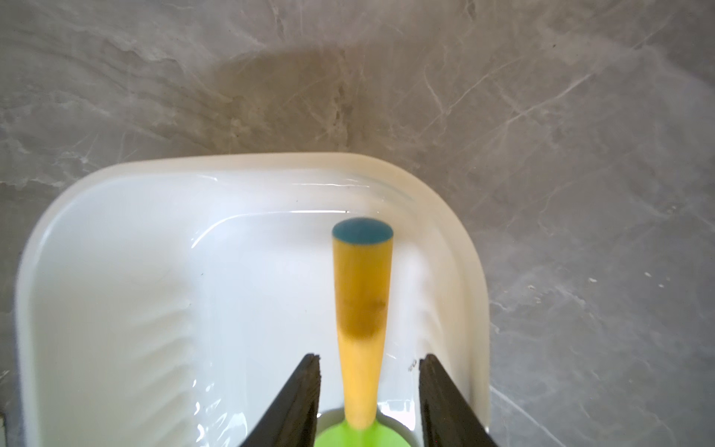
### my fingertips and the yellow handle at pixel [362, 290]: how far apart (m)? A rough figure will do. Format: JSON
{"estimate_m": 0.03}

